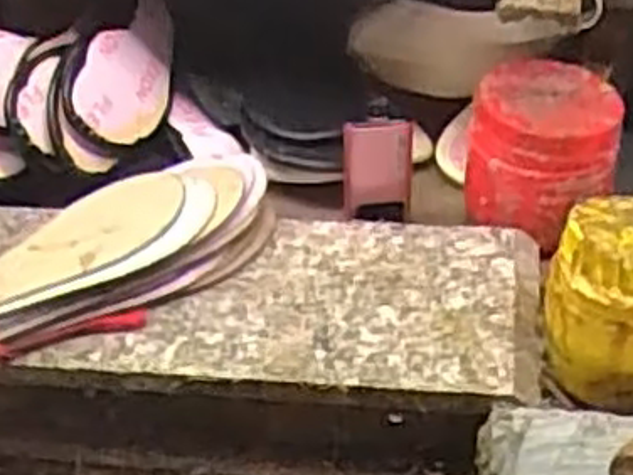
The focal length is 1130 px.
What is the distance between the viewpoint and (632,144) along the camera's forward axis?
0.857 m

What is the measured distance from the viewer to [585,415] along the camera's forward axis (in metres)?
0.620

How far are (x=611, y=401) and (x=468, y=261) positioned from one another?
0.423 ft

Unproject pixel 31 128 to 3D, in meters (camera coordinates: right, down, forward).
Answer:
(-0.197, -0.075, 0.789)

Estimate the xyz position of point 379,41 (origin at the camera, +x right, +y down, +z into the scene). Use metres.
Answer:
(0.051, -0.157, 0.911)

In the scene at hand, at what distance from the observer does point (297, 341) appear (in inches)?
26.43

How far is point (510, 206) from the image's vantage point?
74.3 cm

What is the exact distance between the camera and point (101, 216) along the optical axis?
0.719m

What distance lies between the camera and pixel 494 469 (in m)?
0.600

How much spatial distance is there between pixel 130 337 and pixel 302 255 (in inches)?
4.94

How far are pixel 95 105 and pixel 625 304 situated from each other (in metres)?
0.400

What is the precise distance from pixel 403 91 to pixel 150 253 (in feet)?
1.001

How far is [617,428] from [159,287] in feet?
0.928

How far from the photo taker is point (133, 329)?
684 millimetres

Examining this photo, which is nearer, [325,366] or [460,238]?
[325,366]

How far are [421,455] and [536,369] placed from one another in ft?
0.272

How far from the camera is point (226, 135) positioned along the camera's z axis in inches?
33.69

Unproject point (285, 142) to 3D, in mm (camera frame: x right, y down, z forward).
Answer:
(-22, -68, 817)

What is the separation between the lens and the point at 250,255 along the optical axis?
72.1 cm
